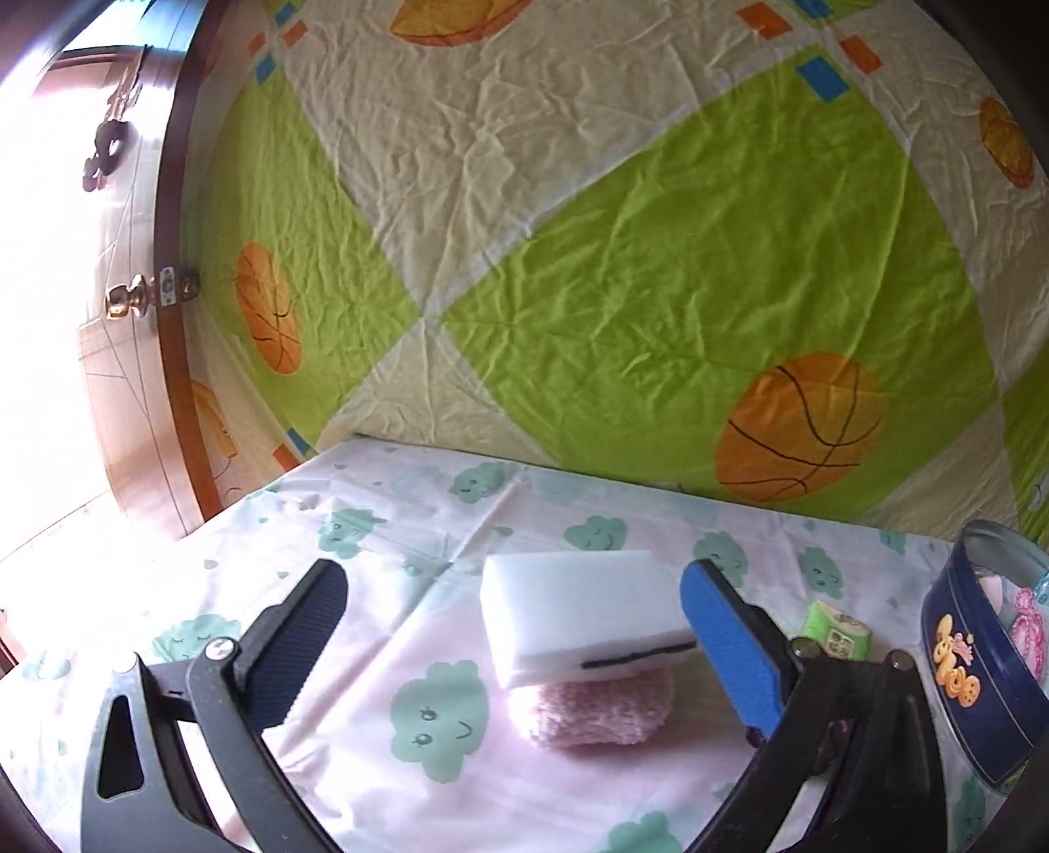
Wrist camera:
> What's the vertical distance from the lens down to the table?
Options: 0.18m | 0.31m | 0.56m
0.18m
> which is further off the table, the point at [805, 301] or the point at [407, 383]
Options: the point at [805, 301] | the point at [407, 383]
the point at [805, 301]
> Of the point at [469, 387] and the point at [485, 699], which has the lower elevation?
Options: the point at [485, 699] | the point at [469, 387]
the point at [485, 699]
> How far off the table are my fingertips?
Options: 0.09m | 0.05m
0.09m
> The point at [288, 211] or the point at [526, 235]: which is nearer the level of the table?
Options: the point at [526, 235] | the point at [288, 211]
the point at [526, 235]
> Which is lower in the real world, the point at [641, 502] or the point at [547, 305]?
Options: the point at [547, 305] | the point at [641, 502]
the point at [641, 502]
